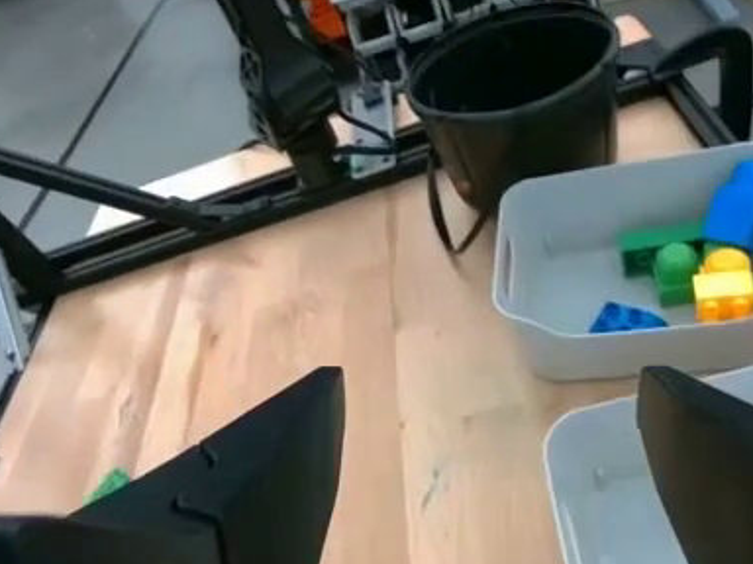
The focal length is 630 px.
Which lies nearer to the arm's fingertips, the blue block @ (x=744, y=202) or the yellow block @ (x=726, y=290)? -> The yellow block.
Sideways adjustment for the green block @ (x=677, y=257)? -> Right by 160 millimetres.
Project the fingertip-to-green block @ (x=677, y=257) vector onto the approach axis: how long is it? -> 320 millimetres.
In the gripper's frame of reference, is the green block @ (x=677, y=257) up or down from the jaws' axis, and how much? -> Down by 81 millimetres.
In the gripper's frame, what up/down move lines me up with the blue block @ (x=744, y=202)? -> Down by 41 millimetres.
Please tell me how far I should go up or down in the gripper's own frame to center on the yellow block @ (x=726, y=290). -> Down by 80 millimetres.
